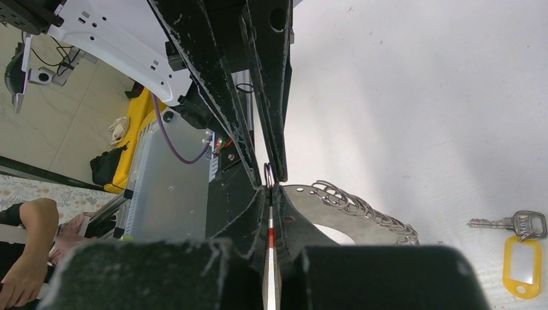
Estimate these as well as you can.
Operator: Fingertips to the yellow tag seen at column 522, row 272, what's the distance (inches)? No need to be exact. Reply in plain English.
Robot: From the end effector fingertips to the yellow tag seen at column 522, row 272 it is 9 inches.
Operator: how much left or right till im lined up with the silver key seen at column 518, row 224
Use inches. No need to be exact. Reply in plain English.
Robot: The off-center distance of the silver key seen at column 518, row 224 from the gripper centerline is 8 inches to the right.
Operator: how far is the silver key seen at column 518, row 224 in front of gripper along the direction its pointing
Use inches. No need to be exact. Reply in plain English.
Robot: Ignoring sideways offset, the silver key seen at column 518, row 224 is ahead of the fingertips along the tool axis by 1 inch.
